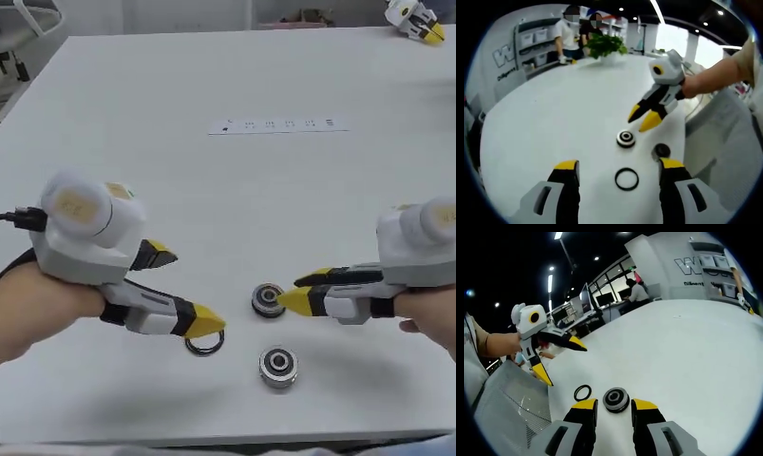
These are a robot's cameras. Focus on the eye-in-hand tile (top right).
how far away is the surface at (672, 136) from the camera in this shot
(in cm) roughly 23.8 cm
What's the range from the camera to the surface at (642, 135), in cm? roughly 24.2 cm
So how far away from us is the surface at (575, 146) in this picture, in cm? roughly 20.9 cm
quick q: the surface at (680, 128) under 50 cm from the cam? yes
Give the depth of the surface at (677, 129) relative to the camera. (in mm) roughly 257 mm
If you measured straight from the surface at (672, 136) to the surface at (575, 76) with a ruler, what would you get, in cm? roughly 61.4 cm
